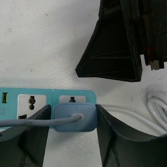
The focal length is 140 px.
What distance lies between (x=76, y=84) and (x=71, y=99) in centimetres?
3.9

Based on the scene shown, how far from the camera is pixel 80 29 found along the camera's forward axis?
0.697ft

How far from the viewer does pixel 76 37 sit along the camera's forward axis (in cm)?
21.0

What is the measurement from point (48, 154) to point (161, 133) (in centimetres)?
17.9

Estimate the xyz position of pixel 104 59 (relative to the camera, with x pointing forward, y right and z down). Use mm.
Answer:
(142, 22, -25)

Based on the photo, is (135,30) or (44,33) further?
(44,33)

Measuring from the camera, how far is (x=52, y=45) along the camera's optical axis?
20.3 cm

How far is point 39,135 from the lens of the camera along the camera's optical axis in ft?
0.34

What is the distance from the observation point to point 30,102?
161mm

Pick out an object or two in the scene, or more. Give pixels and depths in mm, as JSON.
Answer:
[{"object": "pale-blue rounded plastic plug", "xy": [68, 121], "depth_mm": 114}]

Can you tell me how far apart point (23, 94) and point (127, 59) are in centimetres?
12.3

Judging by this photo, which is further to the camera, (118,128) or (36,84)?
(36,84)

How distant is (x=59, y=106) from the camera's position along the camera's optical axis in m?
0.12

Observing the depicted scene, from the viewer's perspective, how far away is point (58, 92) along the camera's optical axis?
167 mm

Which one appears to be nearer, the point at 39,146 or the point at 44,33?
the point at 39,146

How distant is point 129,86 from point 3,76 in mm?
187

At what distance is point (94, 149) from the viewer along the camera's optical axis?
0.20 meters

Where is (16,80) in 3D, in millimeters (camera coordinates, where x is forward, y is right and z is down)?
(189, -95, -5)
